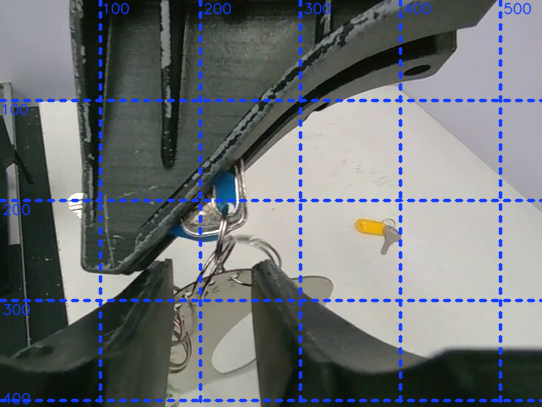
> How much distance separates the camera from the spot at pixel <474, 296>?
Approximately 21.6in.
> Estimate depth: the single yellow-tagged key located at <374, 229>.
About 23.4in from the camera.
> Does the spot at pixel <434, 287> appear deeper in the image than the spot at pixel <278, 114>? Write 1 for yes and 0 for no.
1
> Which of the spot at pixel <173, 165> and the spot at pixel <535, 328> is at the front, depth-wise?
The spot at pixel <173, 165> is closest.
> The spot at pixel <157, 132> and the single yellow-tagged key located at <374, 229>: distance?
~20.1in
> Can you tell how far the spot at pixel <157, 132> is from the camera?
About 4.5in from the camera.
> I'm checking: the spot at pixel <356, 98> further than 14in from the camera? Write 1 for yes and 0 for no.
1
